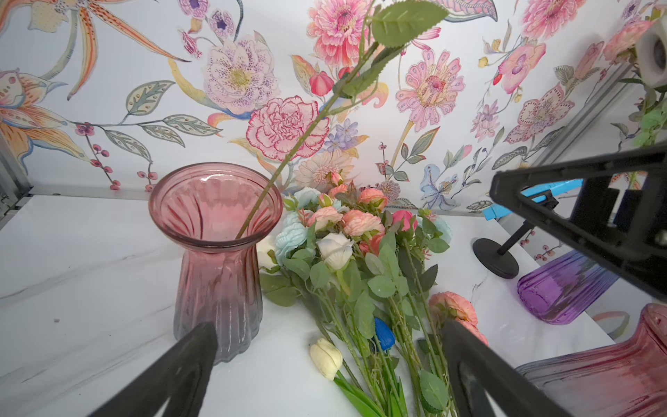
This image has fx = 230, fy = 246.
Input: Depth to the white tulip at column 325, row 355, please. [millimetres] Return JSON.
Output: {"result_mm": 295}
Input: Along the gripper's forward direction, how far do the fingertips have left to the pink vase at column 202, row 202 in millimetres? Return JSON.
Output: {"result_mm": 129}
Input: Straight-line distance, gripper fingertips to the rose at column 334, row 245 in millimetres? Return JSON.
Output: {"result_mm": 263}
Input: Which side of the fingers is the pink vase at column 202, row 202 on, and how far over in millimetres? Return JSON. Positive means right.
Output: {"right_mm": -117}
Input: Relative to my gripper, is the blue tulip at column 383, row 332 on the left or the right? Return JSON.
Output: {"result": "right"}
Input: Teleop check — nudging the hand 300 millimetres forward, would it still be short of the blue tulip at column 383, row 332? Return JSON.
Output: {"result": false}
